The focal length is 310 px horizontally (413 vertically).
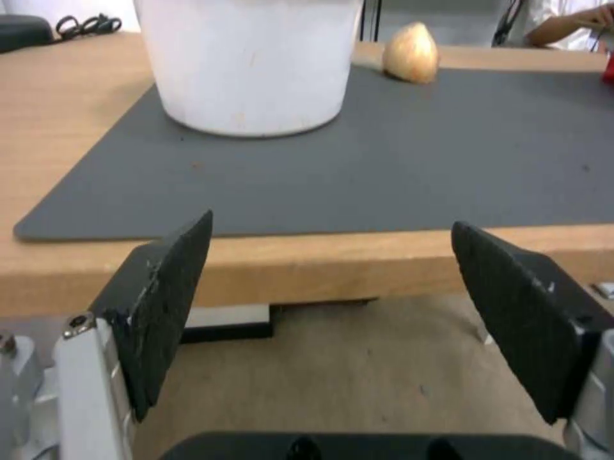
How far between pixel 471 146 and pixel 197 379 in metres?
0.987

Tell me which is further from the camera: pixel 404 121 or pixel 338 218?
pixel 404 121

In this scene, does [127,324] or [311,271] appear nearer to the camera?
[127,324]

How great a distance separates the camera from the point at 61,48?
0.536m

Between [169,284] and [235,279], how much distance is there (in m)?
0.077

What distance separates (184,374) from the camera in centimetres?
103.7

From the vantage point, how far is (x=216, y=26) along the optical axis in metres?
0.238

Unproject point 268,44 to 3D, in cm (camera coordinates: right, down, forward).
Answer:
(-3.0, -11.3, 24.9)

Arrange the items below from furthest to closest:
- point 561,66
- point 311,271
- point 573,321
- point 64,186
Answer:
point 561,66
point 64,186
point 311,271
point 573,321

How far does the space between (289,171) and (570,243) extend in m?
0.196

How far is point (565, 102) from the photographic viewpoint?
0.442m

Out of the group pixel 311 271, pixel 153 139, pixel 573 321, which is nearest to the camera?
pixel 573 321

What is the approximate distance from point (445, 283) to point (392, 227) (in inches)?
1.60

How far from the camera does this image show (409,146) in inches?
11.60

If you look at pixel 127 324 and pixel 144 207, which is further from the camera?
pixel 144 207

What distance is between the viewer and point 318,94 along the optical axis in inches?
11.56

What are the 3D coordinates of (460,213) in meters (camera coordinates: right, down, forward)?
(0.108, -0.010, 0.217)

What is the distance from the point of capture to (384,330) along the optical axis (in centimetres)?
119.0

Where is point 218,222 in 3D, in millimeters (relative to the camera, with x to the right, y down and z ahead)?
(-54, -4, 193)

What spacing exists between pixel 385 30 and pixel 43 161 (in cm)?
309.8

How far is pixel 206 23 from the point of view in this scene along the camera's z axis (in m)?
0.237

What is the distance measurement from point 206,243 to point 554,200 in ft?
0.849

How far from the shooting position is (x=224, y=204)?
20.7cm
